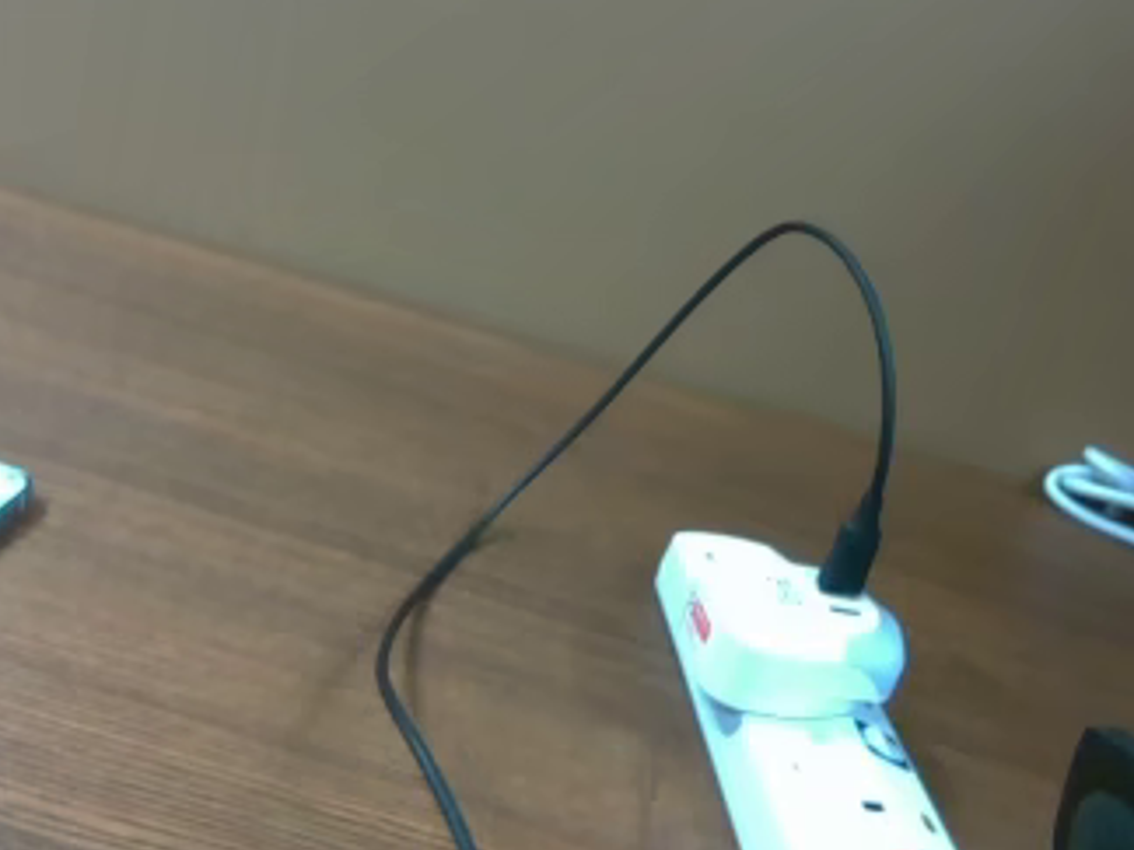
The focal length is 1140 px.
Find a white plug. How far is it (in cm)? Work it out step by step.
Location: (792, 652)
Endpoints: (736, 707), (806, 566)
Apparent size = sqrt((806 - 736)^2 + (707 - 566)^2) = 157 px
True size: about 5.4 cm
Distance from the camera = focal length * true size / apparent size = 1140 * 5.4 / 157 = 39.2 cm
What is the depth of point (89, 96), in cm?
61.6
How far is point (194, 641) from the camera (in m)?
0.364
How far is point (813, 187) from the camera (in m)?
0.606
